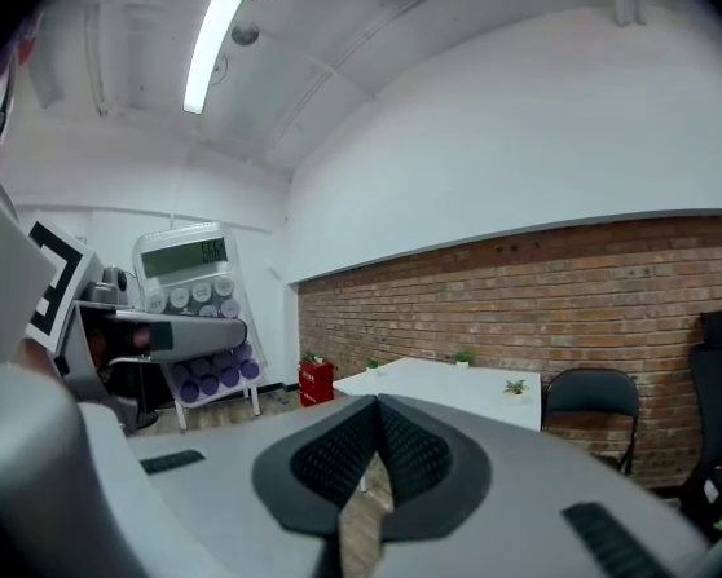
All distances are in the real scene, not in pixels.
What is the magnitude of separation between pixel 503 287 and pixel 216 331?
1079mm

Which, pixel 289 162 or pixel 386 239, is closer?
pixel 386 239

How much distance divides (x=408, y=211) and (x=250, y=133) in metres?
2.164

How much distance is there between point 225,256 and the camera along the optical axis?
15.3cm

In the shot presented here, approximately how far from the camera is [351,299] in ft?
5.565

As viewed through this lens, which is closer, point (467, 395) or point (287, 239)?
point (467, 395)

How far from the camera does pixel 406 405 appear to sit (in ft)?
0.289

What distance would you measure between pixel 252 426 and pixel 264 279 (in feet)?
8.513

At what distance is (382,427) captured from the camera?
9.2cm

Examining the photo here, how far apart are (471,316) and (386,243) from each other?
2.244 ft

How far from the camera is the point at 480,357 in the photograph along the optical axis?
883 millimetres

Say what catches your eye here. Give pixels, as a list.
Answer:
- calculator (184, 269)

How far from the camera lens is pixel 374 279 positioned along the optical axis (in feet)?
4.930

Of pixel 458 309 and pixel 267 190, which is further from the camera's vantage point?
pixel 267 190

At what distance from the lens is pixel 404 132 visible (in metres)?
1.164

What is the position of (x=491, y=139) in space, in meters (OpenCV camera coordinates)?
(0.653, -0.794, 0.748)

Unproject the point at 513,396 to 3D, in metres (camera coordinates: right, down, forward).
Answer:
(0.517, 0.367, 0.500)

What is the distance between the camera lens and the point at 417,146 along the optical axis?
108.6 centimetres
